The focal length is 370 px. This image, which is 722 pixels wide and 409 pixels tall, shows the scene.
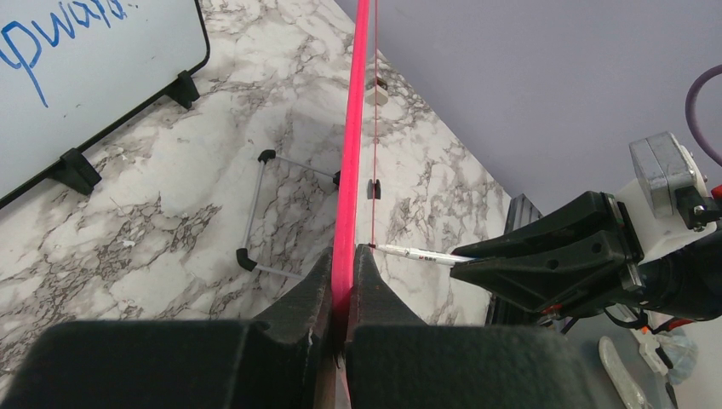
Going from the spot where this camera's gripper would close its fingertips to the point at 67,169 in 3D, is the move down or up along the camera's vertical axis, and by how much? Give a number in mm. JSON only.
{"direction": "up", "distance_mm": 49}

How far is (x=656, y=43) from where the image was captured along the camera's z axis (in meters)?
0.614

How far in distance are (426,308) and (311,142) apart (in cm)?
27.5

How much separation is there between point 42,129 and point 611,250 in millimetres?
408

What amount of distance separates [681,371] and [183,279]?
1095 mm

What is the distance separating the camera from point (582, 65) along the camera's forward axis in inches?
26.55

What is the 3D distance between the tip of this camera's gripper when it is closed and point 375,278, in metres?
0.043

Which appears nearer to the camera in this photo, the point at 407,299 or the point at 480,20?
the point at 407,299

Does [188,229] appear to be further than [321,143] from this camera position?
No

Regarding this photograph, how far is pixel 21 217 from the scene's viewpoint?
0.271 m

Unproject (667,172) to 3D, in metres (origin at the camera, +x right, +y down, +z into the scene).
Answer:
(0.183, -0.022, 0.219)

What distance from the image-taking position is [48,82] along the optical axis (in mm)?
260

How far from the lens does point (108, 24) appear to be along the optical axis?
0.292 m

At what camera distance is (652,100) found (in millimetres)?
658

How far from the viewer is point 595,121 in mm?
715

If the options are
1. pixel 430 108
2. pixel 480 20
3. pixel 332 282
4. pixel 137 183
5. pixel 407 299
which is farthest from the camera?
pixel 430 108

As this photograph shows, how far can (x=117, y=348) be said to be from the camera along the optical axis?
0.105ft

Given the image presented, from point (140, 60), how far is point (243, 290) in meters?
0.234

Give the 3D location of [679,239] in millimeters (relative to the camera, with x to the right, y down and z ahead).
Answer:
(199, 20, 230)

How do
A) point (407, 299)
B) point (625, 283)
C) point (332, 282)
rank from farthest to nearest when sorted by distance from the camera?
point (407, 299) → point (625, 283) → point (332, 282)

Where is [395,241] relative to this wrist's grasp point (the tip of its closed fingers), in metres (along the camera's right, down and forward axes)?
(0.051, 0.028, 0.371)

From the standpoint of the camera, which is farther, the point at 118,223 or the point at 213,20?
the point at 213,20

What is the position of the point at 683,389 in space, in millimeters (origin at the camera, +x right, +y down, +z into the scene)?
(734, 417, 839)

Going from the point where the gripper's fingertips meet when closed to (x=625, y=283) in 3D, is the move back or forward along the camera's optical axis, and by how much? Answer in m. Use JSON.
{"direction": "forward", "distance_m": 0.096}

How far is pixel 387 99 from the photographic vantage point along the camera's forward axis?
0.666m

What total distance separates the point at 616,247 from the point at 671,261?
78 mm

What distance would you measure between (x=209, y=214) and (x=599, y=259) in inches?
13.27
